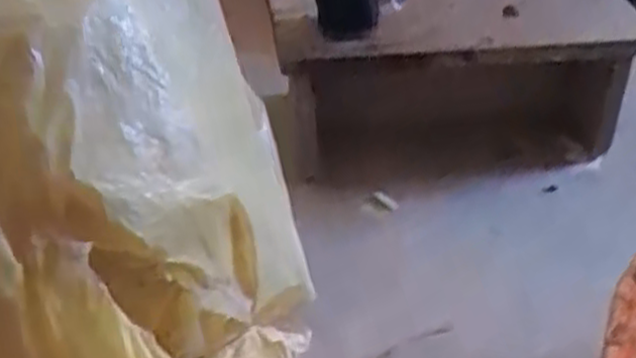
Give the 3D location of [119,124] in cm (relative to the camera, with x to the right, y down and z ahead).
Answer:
(-11.1, -3.1, 44.4)

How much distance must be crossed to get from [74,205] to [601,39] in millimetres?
565

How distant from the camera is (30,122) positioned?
1.420 ft

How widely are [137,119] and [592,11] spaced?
1.813ft

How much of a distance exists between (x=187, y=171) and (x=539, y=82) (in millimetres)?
481

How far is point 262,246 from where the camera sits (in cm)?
59.3

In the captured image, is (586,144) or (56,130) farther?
(586,144)

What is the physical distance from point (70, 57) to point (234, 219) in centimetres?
14.6

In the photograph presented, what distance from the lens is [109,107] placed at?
0.46 meters

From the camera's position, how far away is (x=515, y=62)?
31.93 inches

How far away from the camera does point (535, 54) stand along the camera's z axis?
80.4 centimetres

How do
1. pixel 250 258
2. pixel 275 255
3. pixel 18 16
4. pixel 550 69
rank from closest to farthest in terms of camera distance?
1. pixel 18 16
2. pixel 250 258
3. pixel 275 255
4. pixel 550 69

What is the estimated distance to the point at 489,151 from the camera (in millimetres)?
917

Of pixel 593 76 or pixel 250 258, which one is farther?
pixel 593 76

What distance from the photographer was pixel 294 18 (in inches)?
33.24

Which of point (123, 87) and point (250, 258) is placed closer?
point (123, 87)

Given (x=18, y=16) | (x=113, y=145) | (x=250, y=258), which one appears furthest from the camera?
(x=250, y=258)

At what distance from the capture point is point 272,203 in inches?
22.41

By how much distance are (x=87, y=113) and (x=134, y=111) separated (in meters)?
0.04

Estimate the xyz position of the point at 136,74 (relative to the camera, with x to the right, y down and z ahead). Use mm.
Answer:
(-102, -59, 446)

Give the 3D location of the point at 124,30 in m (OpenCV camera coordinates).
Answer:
(-0.108, -0.083, 0.442)

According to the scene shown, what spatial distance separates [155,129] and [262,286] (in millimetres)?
204

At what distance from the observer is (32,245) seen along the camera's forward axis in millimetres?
447
